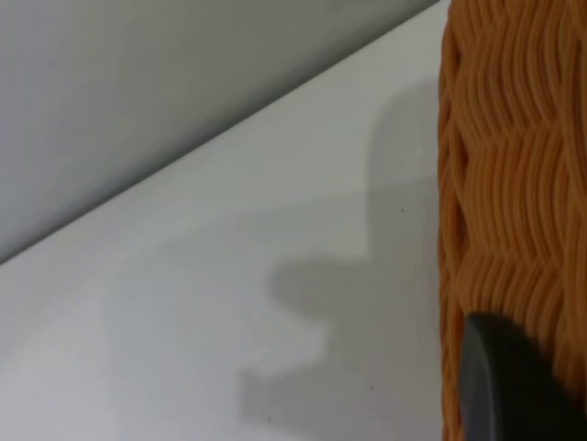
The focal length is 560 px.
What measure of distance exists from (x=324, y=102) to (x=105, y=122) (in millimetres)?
131

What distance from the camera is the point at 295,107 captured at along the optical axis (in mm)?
356

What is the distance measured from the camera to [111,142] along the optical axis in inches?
13.55

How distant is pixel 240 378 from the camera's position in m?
0.321

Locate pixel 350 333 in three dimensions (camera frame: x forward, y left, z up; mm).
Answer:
(319, -29, -60)

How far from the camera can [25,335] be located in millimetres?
343

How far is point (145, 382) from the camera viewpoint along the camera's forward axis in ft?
1.074

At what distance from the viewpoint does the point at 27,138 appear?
31.0 cm

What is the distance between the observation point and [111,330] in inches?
13.24

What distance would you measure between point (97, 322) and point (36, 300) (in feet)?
0.141

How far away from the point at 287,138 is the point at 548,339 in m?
0.263

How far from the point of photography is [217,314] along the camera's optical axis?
1.083 ft

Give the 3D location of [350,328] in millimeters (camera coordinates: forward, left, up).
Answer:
(320, -29, -58)

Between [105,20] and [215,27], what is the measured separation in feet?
0.201

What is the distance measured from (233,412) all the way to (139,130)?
17.7 centimetres

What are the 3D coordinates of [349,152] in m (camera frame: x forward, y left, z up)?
(0.343, -0.031, 0.045)

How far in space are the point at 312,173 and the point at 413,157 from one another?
0.061m

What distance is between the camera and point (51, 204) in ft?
1.193
